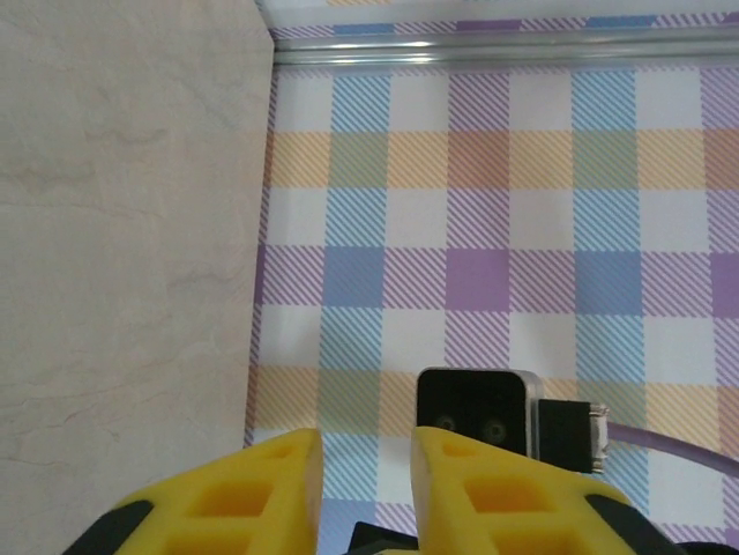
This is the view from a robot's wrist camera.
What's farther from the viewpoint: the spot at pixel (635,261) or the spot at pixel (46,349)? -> Of the spot at pixel (635,261) and the spot at pixel (46,349), the more distant from the viewpoint is the spot at pixel (635,261).
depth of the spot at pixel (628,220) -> The camera is separated from the spot at pixel (628,220) by 628 mm.
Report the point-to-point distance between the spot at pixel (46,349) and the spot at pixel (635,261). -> The direct distance between the spot at pixel (46,349) and the spot at pixel (635,261) works out to 668 mm.
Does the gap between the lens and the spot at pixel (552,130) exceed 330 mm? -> Yes
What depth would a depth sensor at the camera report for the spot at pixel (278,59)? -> The distance between the camera and the spot at pixel (278,59) comes out to 678 mm.
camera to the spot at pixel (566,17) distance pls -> Seen from the camera, the spot at pixel (566,17) lies at a depth of 611 mm.
